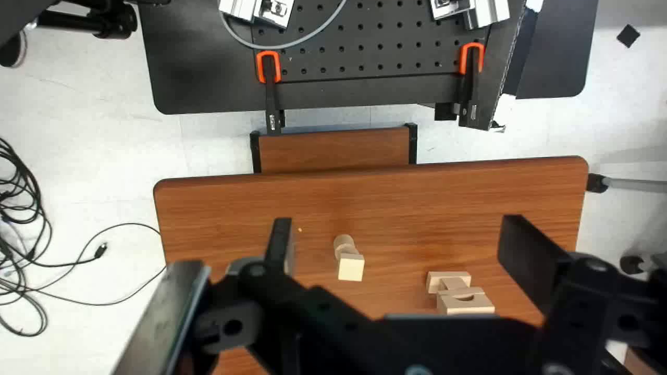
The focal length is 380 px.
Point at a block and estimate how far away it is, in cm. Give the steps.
Location: (350, 262)
Endpoints: (350, 280), (352, 253)
Span in the image = sqrt((352 - 350)^2 + (280 - 253)^2) = 27 px
Actual span: about 3.3 cm
Depth = focal length * actual span / span in the image = 380 * 3.3 / 27 = 46.4 cm
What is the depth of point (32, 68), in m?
1.086
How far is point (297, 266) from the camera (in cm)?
55.3
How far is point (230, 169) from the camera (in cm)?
122.6
